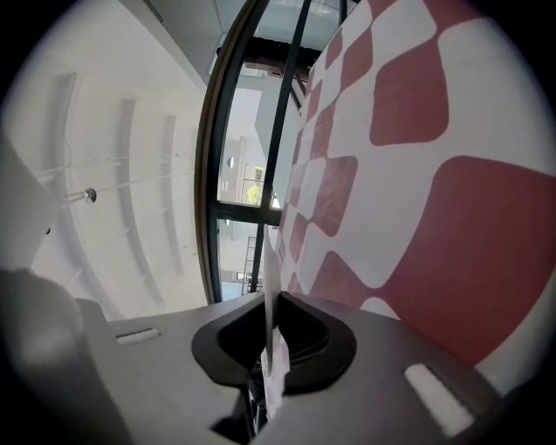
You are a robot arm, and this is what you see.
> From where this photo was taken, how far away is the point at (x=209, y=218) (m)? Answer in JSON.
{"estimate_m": 0.415}
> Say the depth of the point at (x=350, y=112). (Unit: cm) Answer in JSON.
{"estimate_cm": 10.4}
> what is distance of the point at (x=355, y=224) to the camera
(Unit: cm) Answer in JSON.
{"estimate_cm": 9.9}
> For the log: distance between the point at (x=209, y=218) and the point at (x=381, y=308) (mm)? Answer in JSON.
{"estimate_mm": 465}
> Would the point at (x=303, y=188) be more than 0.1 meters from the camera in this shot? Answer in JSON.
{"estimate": true}
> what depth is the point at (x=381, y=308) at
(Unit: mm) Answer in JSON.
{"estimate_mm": 61}
